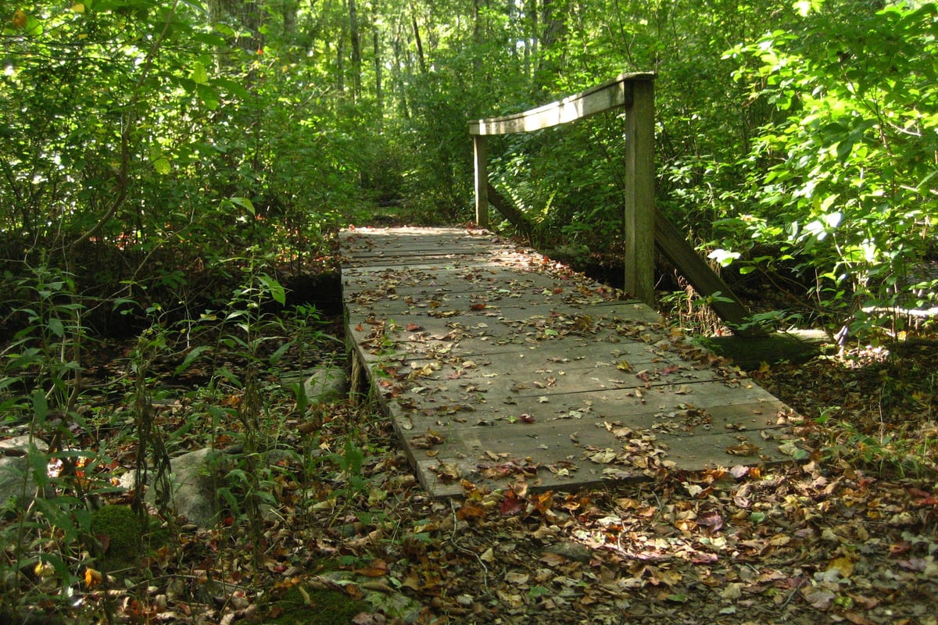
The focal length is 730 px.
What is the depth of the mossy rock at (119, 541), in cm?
283.0
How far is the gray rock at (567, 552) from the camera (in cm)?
280.3
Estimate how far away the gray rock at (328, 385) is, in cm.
565.6
